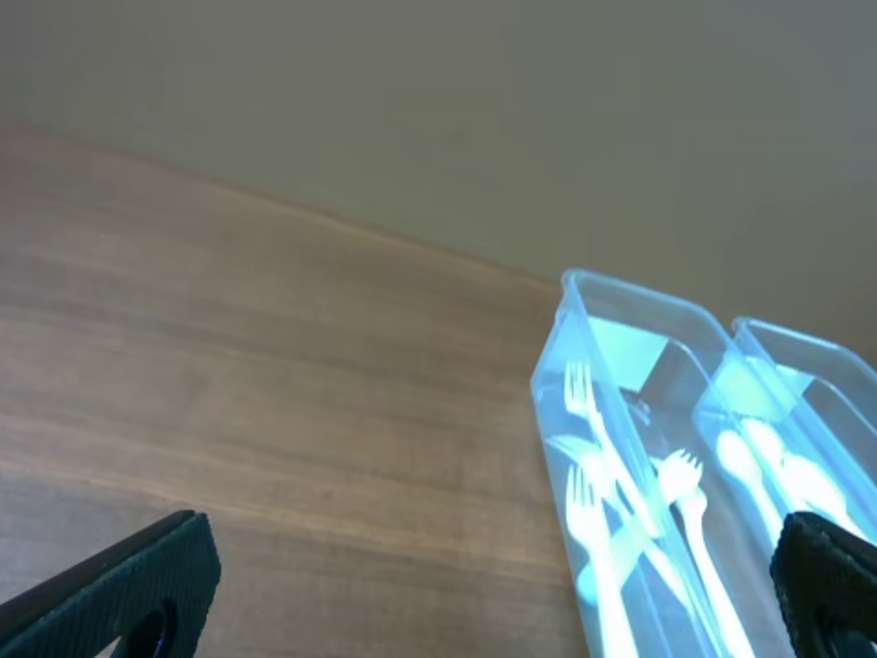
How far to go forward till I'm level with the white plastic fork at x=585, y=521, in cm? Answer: 17.7
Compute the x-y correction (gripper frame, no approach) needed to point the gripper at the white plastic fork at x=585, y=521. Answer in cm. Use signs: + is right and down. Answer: (4.8, 16.7)
